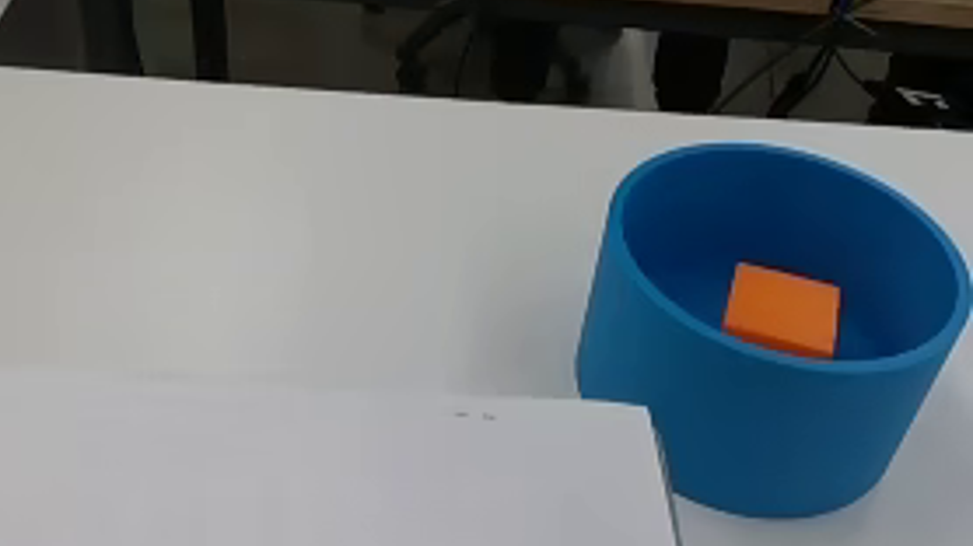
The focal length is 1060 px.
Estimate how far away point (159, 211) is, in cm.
65.4
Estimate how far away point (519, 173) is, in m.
0.708
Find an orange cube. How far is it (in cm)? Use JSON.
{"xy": [782, 309], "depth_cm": 52.2}
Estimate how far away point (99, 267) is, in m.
0.612
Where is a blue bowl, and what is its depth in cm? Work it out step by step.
Pixel: (729, 418)
Opposite edges: (603, 242), (914, 411)
Span in pixels = sqrt((914 - 603)^2 + (411 - 242)^2) = 354 px
Physical span: about 15.4 cm
Depth = focal length * physical span / span in pixels = 1060 * 15.4 / 354 = 46.1 cm
